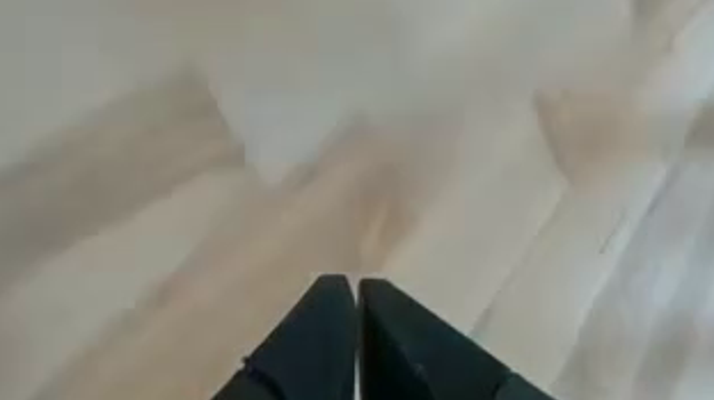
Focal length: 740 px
Tell me how far into the scene point (520, 40) sits, measured from the camera. Use cm. A rough figure will do. Digits only.
31
Say which is nearer to the lens: point (586, 181) or point (385, 165).
point (385, 165)
Quick one: point (598, 216) or point (72, 170), which is farther out from the camera?
point (598, 216)
Tell me the distance between the camera and point (280, 261). Use cm. A rough figure will do. Digits only.
21
From where this photo was taken, how far away is point (60, 392), in cm? A rough figure will do. Digits only.
16
Let me check the distance from point (520, 40) to point (598, 216). Use cm. A rough figure will do. Digits only.
9
Tell me how far it is between point (280, 261) and point (60, 392). Use cm. A rough figure will do. Digits only.
7
